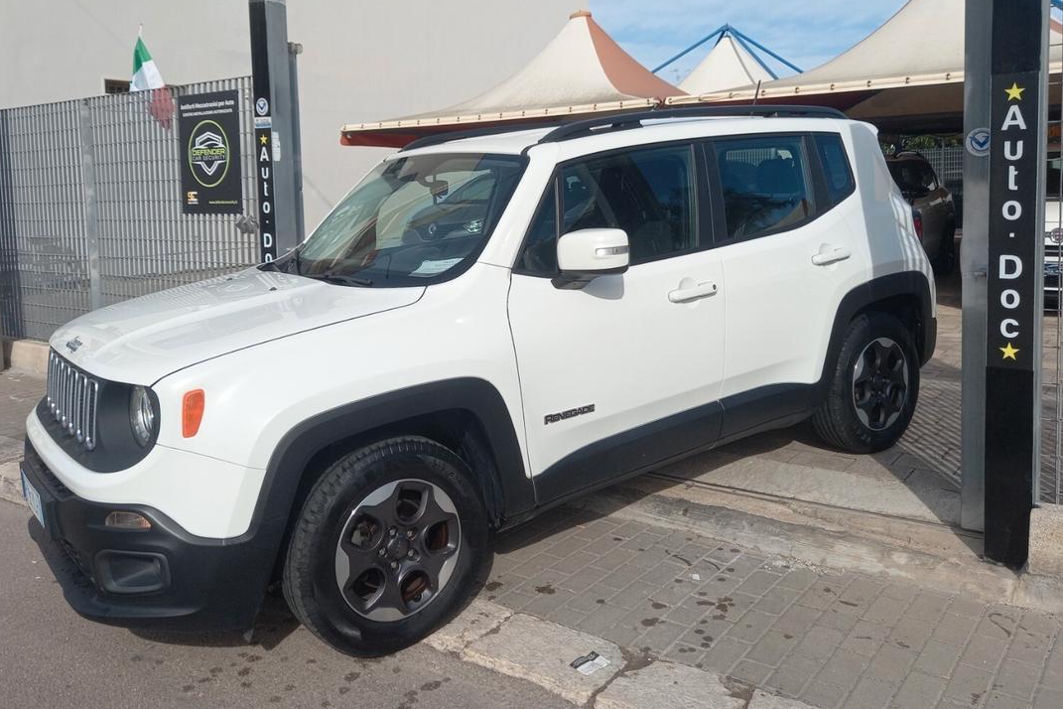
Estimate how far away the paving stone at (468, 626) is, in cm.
364.1
